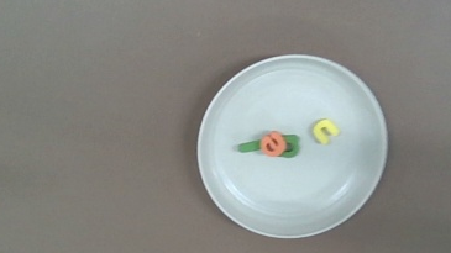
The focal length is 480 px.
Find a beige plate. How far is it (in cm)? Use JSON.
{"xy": [236, 194], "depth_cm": 52.9}
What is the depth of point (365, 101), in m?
0.501
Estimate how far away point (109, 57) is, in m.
0.494
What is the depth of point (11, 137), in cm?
51.2
